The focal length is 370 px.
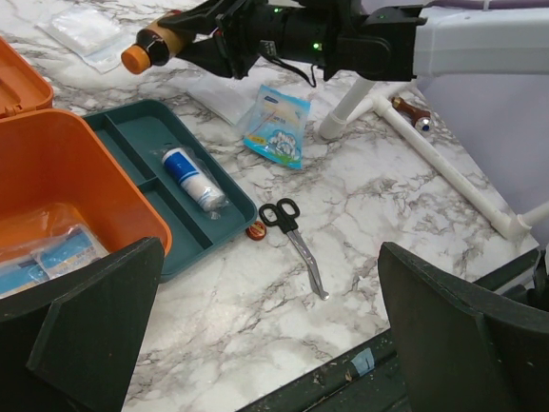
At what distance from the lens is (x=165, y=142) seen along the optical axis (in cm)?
48.7

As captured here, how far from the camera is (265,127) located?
56.9 centimetres

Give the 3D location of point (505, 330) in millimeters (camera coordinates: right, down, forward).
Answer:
(40, 22, 63)

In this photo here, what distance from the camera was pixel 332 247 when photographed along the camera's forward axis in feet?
1.681

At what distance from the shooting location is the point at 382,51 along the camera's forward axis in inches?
13.86

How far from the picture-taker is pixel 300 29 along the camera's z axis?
38.5 cm

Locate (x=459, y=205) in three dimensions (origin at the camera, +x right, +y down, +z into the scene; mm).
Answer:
(356, -2, 707)

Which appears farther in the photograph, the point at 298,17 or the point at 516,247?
the point at 516,247

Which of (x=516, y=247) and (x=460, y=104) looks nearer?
(x=516, y=247)

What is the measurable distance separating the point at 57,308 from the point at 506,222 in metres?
0.780

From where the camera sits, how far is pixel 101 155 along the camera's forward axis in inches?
11.92

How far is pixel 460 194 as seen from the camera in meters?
0.729

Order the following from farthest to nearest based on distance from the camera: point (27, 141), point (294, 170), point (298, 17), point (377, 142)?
point (377, 142), point (294, 170), point (298, 17), point (27, 141)

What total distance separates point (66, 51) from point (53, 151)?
0.251 m

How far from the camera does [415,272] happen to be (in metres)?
0.106

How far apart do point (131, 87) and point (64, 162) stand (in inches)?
8.63

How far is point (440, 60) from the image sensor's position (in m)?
0.346

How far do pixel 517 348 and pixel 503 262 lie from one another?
2.360 ft

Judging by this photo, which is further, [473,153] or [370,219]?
[473,153]

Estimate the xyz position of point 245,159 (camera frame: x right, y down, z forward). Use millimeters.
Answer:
(-41, -67, 537)

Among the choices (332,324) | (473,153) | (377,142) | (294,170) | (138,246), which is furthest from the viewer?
(473,153)

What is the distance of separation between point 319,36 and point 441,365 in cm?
35.8

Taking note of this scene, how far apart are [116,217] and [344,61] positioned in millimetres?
267
